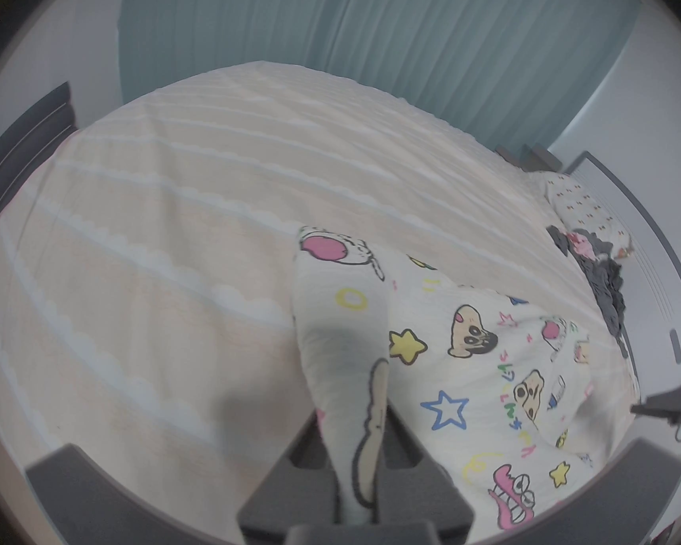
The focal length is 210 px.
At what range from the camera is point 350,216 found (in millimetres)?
199

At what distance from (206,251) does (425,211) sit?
241 mm

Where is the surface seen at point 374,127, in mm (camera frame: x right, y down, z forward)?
(69, -307, 381)

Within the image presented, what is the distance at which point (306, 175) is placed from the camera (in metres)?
0.22

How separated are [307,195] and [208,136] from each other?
0.605ft

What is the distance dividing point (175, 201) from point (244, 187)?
0.07 metres

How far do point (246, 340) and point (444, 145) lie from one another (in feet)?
2.10

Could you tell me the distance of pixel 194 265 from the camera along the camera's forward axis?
0.418ft

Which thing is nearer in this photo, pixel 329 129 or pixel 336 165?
pixel 336 165

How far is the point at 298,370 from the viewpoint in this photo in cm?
11.1

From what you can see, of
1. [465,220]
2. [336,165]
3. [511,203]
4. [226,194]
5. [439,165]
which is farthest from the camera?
[511,203]

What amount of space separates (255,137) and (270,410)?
12.11 inches

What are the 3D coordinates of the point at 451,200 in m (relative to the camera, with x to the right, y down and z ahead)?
(0.173, -0.116, 0.290)

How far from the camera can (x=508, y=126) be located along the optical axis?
1.02 m

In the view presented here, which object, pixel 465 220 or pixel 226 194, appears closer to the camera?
pixel 226 194

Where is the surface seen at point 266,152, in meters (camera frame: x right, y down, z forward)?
(-0.092, -0.147, 0.226)

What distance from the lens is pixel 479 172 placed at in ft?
1.49

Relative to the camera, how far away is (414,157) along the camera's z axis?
0.34 metres

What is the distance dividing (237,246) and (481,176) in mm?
589

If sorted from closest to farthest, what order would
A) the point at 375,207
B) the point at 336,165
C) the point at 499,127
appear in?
the point at 375,207, the point at 336,165, the point at 499,127

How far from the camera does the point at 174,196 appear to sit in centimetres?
15.5

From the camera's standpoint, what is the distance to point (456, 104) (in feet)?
3.18
